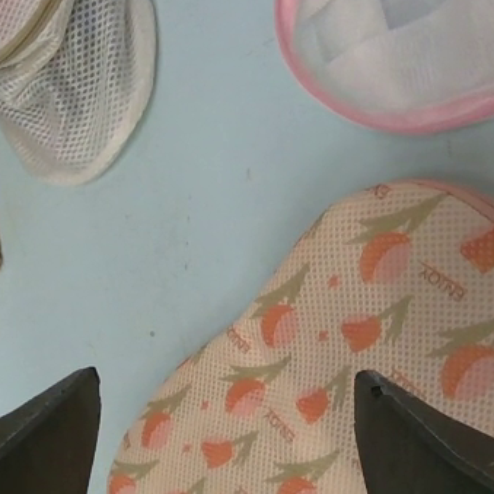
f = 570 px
I want to know the distance between the gripper fingertips and the bag at (424,284). Use millimetres. -> 137
